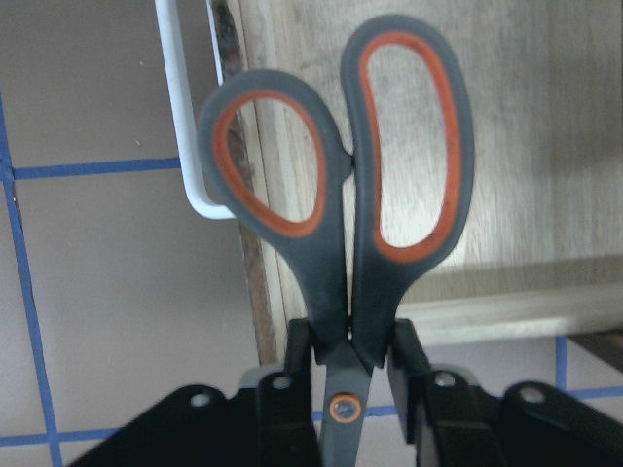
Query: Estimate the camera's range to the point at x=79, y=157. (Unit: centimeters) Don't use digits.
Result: thirty-nine centimetres
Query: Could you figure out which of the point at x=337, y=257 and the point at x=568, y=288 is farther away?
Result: the point at x=568, y=288
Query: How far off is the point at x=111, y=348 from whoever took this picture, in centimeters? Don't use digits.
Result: forty centimetres
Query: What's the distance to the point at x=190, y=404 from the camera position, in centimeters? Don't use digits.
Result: ten centimetres
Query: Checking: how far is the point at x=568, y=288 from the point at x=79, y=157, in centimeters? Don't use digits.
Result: thirty-nine centimetres
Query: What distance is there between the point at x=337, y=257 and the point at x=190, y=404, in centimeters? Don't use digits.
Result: six centimetres
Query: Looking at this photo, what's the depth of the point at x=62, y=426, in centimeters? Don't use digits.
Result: forty centimetres
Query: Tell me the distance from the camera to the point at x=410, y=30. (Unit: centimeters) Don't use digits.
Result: twelve centimetres
